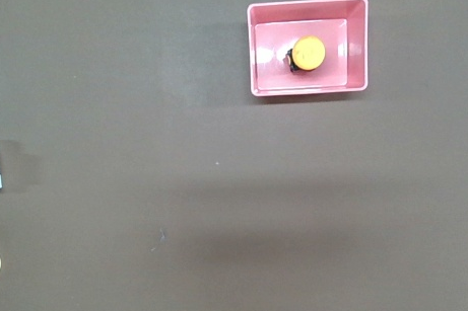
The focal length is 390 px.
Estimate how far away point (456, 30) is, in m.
0.53
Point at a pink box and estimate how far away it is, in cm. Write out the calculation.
Location: (336, 20)
Edge pixels: (307, 1), (311, 92)
Span in pixels = √((311 - 307)² + (92 - 1)²) = 91 px
Real span ≈ 12.1 cm
Depth = focal length · real span / span in pixels = 390 · 12.1 / 91 = 51.9 cm
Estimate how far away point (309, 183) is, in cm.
58.2
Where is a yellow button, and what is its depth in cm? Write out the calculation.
Location: (310, 47)
Edge pixels: (296, 65), (321, 40)
Span in pixels = √((321 - 296)² + (65 - 40)²) = 35 px
Real span ≈ 4.0 cm
Depth = focal length · real span / span in pixels = 390 · 4.0 / 35 = 44.6 cm
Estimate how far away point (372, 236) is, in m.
0.59
